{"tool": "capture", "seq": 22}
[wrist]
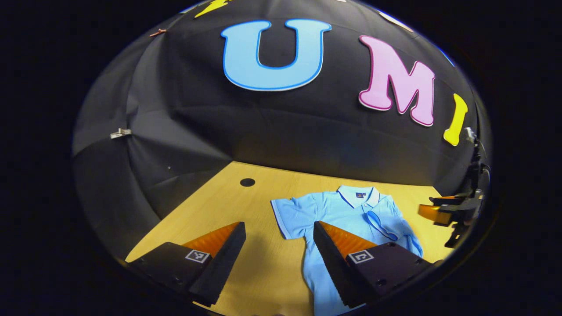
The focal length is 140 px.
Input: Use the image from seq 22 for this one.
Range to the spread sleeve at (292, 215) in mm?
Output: Roughly 359 mm
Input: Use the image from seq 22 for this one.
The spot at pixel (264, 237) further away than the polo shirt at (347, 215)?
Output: Nope
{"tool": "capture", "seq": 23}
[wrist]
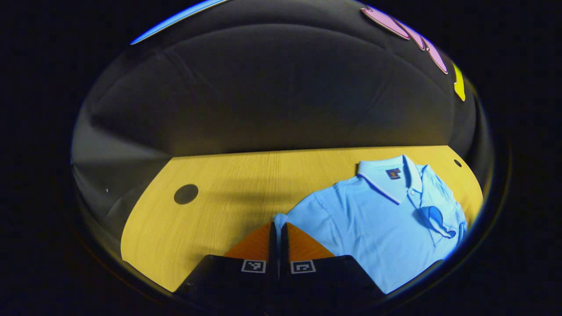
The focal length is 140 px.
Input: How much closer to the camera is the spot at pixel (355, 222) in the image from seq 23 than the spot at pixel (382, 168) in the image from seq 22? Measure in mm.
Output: 294 mm
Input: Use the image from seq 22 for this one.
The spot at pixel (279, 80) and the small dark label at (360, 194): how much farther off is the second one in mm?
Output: Roughly 136 mm
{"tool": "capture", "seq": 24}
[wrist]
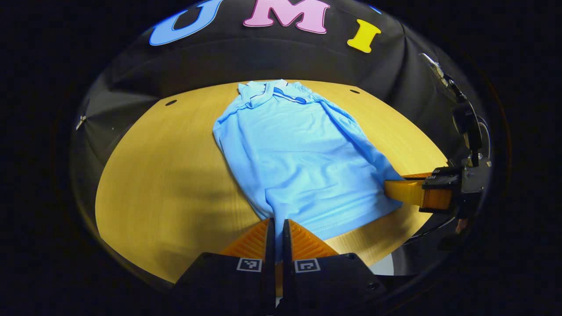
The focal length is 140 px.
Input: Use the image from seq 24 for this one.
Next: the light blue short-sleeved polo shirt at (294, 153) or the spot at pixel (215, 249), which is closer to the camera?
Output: The spot at pixel (215, 249)
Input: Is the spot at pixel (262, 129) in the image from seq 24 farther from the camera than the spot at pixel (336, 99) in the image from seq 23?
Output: Yep
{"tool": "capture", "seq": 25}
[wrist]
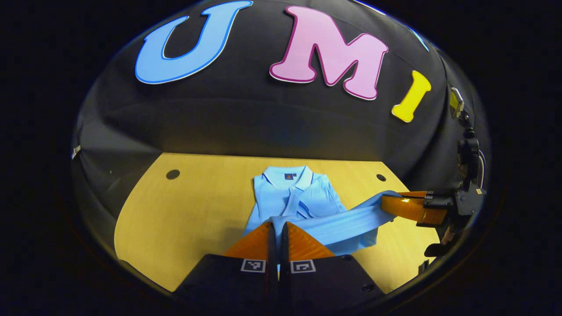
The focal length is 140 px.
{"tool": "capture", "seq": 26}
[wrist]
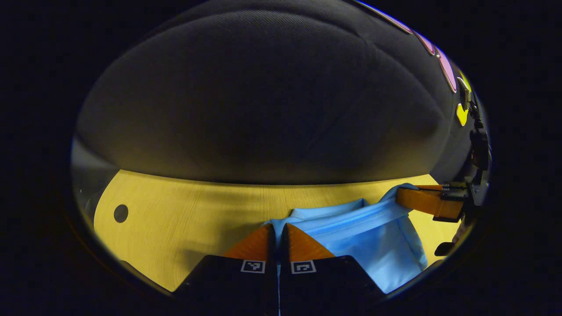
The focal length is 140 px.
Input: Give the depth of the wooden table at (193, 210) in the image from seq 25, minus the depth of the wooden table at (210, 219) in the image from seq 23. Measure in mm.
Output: 114 mm
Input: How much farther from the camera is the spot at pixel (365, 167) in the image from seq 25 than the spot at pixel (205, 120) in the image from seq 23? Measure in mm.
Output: 371 mm
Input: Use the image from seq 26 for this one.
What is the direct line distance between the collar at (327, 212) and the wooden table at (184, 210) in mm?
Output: Roughly 221 mm
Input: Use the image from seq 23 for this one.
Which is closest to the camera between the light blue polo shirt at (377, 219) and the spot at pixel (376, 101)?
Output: The light blue polo shirt at (377, 219)
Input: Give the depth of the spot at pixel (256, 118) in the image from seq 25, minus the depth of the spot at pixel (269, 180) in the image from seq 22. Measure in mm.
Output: -124 mm
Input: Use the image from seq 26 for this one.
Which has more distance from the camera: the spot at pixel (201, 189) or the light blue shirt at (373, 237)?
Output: The spot at pixel (201, 189)
